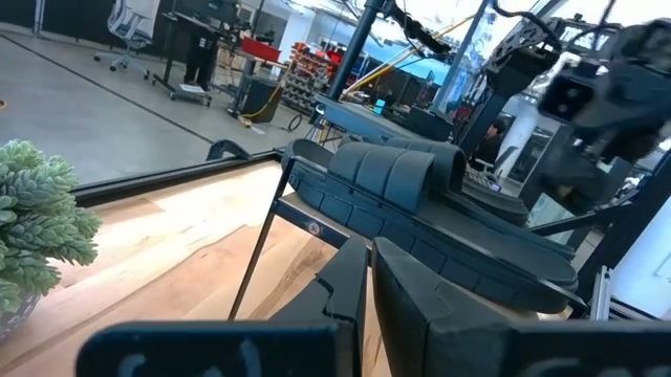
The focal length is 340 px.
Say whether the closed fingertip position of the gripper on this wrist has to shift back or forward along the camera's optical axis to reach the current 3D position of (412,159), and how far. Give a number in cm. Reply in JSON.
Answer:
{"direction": "forward", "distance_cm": 13.4}

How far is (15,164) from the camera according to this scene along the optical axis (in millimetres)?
192

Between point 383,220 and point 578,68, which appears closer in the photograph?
point 383,220

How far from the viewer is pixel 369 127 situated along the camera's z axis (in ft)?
3.275

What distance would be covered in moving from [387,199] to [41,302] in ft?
0.912

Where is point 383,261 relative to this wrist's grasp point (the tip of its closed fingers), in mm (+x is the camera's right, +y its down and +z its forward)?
(1, -1, -24)

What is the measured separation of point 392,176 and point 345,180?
0.033 m

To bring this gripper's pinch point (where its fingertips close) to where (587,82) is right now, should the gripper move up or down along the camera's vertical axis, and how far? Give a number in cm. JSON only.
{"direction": "up", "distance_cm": 12.6}

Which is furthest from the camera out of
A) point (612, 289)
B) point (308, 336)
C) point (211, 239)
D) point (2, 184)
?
point (612, 289)

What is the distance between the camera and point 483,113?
0.661 meters

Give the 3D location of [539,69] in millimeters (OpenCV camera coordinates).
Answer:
(356, -216, 596)

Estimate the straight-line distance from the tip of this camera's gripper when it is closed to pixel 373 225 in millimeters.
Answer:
127

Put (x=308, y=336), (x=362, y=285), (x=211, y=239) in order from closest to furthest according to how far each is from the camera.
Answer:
(x=308, y=336) < (x=362, y=285) < (x=211, y=239)

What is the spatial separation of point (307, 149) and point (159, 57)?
4.563 meters

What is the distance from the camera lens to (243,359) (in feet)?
0.112

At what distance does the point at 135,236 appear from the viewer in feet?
1.221

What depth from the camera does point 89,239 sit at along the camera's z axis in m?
0.236

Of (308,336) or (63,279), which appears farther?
(63,279)

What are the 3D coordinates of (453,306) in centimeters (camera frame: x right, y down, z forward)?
(2.1, 2.1, 6.2)

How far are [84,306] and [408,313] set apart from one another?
1.008 feet

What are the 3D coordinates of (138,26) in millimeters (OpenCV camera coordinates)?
(-2230, -1844, 3754)

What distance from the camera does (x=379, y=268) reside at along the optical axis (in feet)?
0.292

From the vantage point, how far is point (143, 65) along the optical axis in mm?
3970

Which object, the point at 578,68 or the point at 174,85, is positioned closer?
the point at 578,68

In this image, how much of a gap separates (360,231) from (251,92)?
373.2 centimetres

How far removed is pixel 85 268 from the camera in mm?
305

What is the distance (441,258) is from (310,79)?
4.049 metres
